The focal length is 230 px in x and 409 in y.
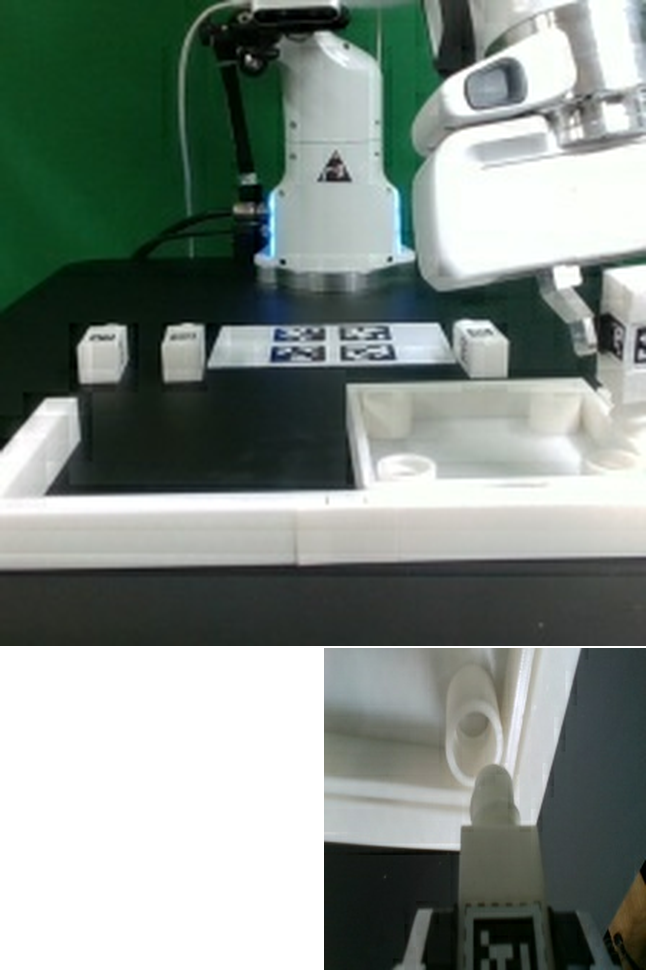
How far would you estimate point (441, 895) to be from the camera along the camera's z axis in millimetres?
219

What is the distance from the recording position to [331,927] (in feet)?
0.72

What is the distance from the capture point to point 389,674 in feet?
0.44

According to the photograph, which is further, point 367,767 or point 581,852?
point 581,852

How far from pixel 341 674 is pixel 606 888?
25.8 centimetres

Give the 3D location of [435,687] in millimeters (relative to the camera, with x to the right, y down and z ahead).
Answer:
(-32, -41, 141)

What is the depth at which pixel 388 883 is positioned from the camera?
0.20 metres

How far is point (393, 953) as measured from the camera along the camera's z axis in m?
0.25

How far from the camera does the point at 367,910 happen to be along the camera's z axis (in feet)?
0.71

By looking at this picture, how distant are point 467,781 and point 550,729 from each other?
0.05 metres

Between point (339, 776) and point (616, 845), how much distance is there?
0.754ft

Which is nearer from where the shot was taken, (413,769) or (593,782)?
(413,769)

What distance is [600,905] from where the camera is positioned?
257mm

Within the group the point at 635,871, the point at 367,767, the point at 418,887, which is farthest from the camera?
the point at 635,871

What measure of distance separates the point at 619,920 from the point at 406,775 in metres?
2.22

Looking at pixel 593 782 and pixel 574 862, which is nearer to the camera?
pixel 593 782

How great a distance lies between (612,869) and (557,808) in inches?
3.43

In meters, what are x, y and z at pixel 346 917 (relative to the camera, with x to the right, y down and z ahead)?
(-0.134, 0.059, 0.216)

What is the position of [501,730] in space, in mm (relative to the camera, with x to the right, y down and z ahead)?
(8, -24, 126)

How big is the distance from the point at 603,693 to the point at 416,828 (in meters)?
0.14

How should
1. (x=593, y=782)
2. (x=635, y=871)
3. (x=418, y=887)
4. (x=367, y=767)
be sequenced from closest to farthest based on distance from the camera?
(x=367, y=767)
(x=593, y=782)
(x=418, y=887)
(x=635, y=871)

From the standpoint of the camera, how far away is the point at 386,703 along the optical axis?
0.14 meters

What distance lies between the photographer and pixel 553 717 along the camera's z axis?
12.8 cm
